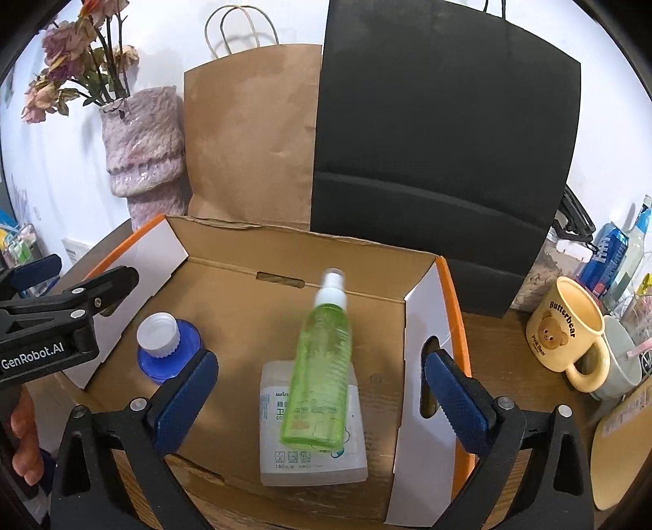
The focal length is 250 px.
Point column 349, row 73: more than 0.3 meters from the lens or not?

No.

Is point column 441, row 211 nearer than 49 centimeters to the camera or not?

Yes.

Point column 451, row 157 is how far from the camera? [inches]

6.9 inches.

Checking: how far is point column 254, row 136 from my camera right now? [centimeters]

24.0 centimeters.

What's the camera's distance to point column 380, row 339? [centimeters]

22.7 centimeters.

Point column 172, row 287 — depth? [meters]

0.259 meters.

